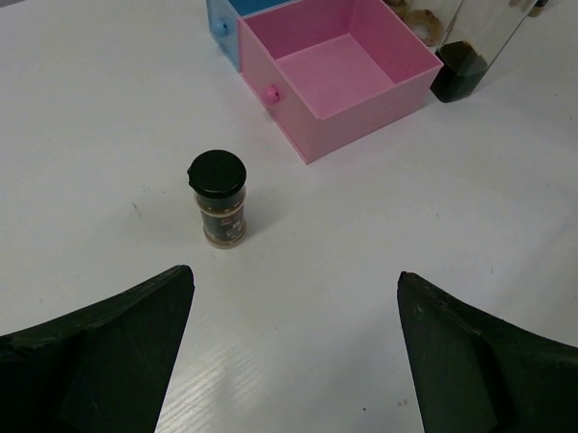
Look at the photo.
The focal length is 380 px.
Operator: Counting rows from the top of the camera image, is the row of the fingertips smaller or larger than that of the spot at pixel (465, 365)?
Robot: The row number is smaller for the fingertips.
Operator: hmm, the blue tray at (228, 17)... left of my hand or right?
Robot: Left, as far as I can tell.
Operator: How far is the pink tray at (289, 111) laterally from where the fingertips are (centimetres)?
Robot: Just about 1.5 cm to the left.
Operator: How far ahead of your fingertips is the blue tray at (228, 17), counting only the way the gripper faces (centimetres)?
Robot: Still 34.5 cm.
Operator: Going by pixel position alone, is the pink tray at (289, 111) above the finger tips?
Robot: Yes.
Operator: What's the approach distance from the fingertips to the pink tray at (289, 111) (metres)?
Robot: 0.257 m along the approach axis.
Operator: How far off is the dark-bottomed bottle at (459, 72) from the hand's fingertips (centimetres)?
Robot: Estimated at 39.3 cm.
